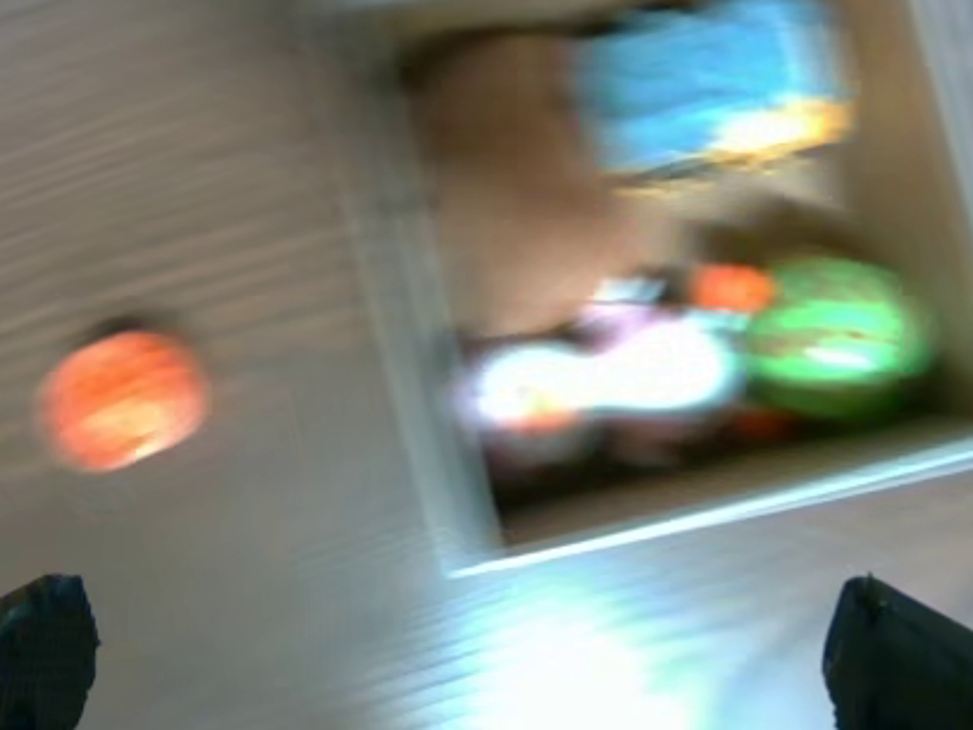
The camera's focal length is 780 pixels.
Which way should the end effector shift to line up with the green ball, left or right? Answer in a sentence. Answer: Measured against the claw, the green ball lies right.
How far does the camera sit from the green ball, in cm? Round it. Answer in a sentence. Answer: The green ball appears at a camera distance of 27 centimetres.
